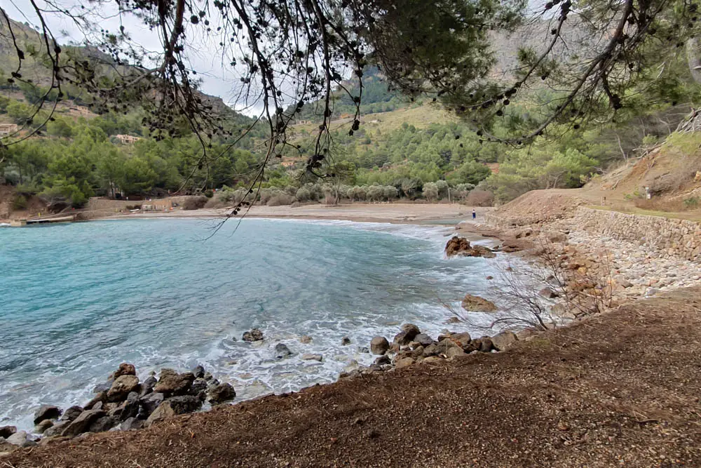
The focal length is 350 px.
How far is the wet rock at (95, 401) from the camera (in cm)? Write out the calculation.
Endpoints: (85, 410), (105, 391)
True size: about 33.7 cm
Size in the image = sqrt((105 - 85)^2 + (410 - 391)^2) = 28 px
Distance from the camera = focal length * true size / size in the image = 350 * 33.7 / 28 = 421.3 cm
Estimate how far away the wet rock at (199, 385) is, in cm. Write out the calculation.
Endpoints: (198, 376), (198, 394)
True size: about 23.0 cm
Size in the image = 394 - 376 = 18 px
Distance from the camera = focal length * true size / size in the image = 350 * 23.0 / 18 = 447.2 cm
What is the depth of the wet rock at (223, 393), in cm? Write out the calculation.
Endpoints: (206, 398), (234, 390)
True size: about 36.0 cm
Size in the image = sqrt((234 - 206)^2 + (398 - 390)^2) = 29 px
Distance from the camera = focal length * true size / size in the image = 350 * 36.0 / 29 = 434.5 cm
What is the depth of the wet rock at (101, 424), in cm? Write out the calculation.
Endpoints: (88, 430), (115, 419)
True size: about 31.2 cm
Size in the image = sqrt((115 - 88)^2 + (430 - 419)^2) = 29 px
Distance from the camera = focal length * true size / size in the image = 350 * 31.2 / 29 = 376.6 cm
